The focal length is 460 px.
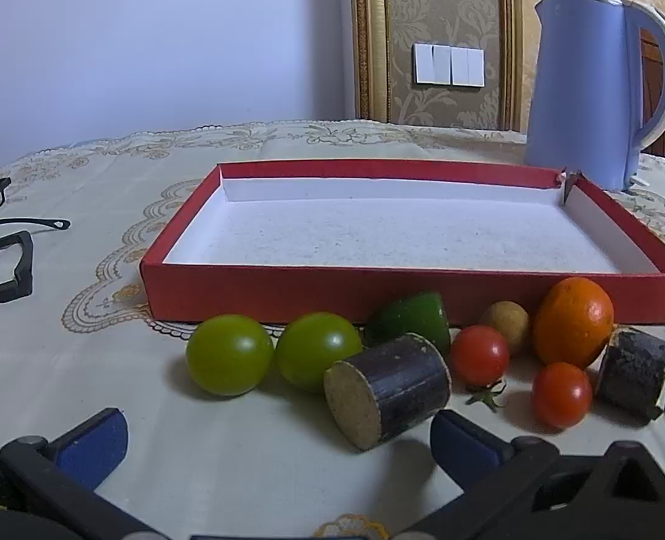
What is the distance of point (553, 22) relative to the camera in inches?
17.11

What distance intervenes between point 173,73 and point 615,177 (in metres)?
0.878

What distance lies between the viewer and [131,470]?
0.143 metres

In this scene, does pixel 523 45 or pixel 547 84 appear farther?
pixel 523 45

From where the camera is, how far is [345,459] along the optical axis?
0.505ft

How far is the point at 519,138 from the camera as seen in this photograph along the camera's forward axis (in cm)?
67.7

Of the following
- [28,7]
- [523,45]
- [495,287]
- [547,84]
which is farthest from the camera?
[523,45]

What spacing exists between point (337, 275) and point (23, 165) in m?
0.651

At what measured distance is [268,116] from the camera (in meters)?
1.005

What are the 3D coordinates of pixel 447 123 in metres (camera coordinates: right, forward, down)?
(0.268, 0.996, -0.335)

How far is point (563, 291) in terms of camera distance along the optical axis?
0.186m

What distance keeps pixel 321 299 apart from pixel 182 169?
0.347 metres

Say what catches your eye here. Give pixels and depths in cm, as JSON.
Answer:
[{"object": "red box", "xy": [293, 295], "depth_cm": 21.6}, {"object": "worktop", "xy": [232, 454], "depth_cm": 15.5}]

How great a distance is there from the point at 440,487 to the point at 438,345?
66 millimetres

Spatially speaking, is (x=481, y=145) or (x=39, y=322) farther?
(x=481, y=145)

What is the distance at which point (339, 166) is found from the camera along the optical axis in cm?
37.6

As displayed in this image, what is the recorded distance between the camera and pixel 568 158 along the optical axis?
47.1cm

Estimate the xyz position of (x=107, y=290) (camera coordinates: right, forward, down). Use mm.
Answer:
(-137, 258, 11)
